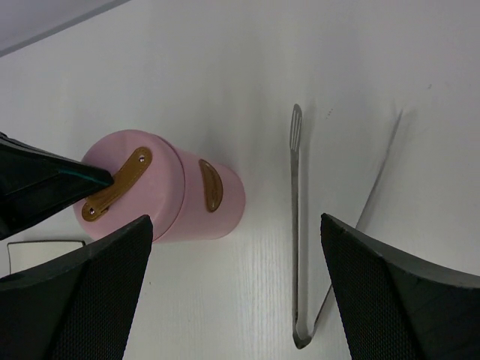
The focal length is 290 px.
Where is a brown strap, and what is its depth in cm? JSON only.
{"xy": [95, 208], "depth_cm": 25.3}
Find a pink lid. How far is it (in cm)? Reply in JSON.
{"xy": [155, 195], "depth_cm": 24.1}
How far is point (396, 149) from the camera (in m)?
0.32
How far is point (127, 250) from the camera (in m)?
0.12
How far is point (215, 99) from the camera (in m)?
0.42
